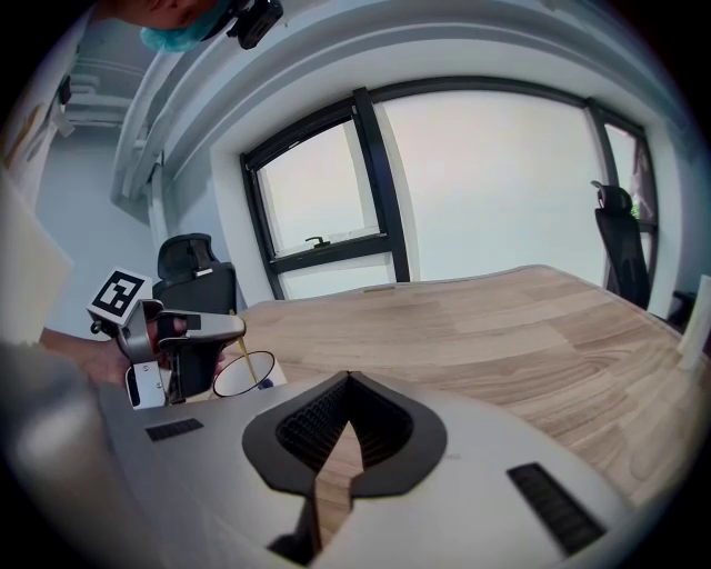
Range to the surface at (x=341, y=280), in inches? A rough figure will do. Estimated at 42 inches.
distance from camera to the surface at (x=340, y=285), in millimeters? Depth: 1077 millimeters.
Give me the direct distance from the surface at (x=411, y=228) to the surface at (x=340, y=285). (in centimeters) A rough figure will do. Straight line: 55 centimeters.
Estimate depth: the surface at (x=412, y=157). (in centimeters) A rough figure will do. I'd estimate 73 centimeters.
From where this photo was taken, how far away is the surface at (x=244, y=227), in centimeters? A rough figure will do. The depth is 96 centimeters.
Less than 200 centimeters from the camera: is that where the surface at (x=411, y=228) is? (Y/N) Y
